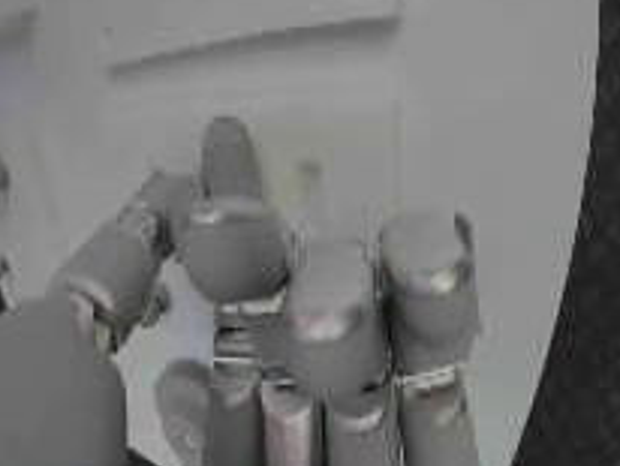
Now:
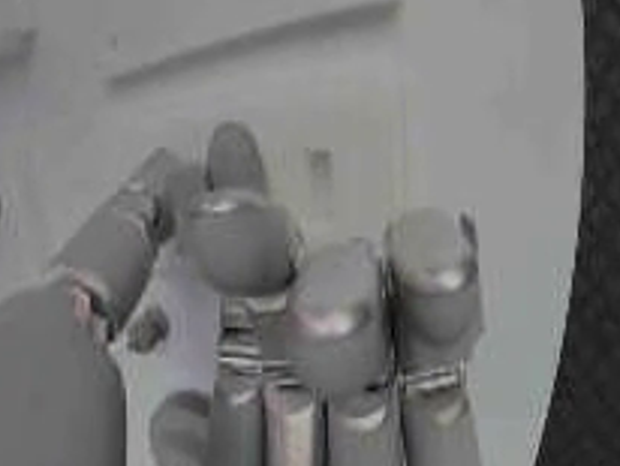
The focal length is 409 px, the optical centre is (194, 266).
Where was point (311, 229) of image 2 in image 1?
[306, 230]
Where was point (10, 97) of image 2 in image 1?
[15, 73]
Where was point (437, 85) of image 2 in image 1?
[435, 104]
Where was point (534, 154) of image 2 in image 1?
[530, 184]
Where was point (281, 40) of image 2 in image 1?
[277, 42]
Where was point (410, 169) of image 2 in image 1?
[403, 183]
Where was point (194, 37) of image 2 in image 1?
[189, 36]
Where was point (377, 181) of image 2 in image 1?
[368, 196]
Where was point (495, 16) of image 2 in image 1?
[501, 38]
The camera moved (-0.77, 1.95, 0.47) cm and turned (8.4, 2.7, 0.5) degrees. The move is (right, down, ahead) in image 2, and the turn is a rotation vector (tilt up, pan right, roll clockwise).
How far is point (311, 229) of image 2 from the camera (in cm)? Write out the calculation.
Same point in image 1: (306, 230)
Lens distortion: too large to triangulate
Depth by eye ~ 12.4 cm
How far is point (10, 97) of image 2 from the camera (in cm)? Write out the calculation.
Same point in image 1: (15, 73)
Lens distortion: too large to triangulate
Depth by eye ~ 19.8 cm
